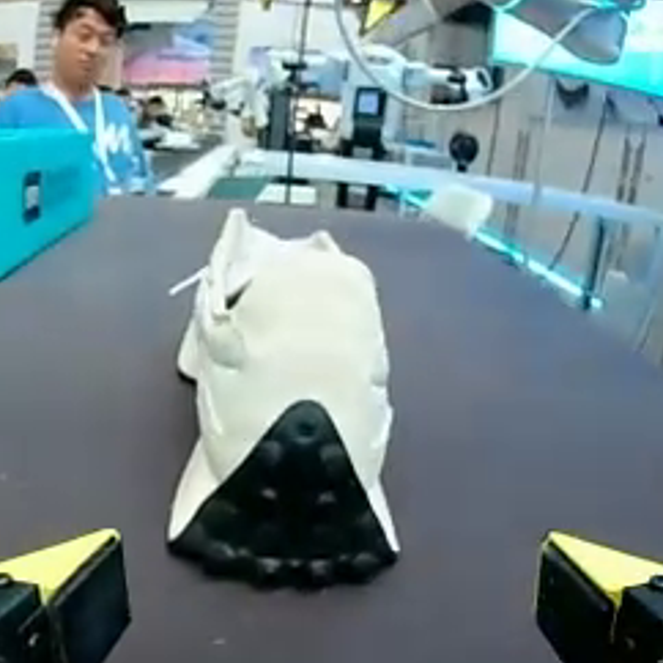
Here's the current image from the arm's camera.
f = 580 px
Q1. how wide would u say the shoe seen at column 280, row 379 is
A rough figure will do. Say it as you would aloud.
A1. seven centimetres

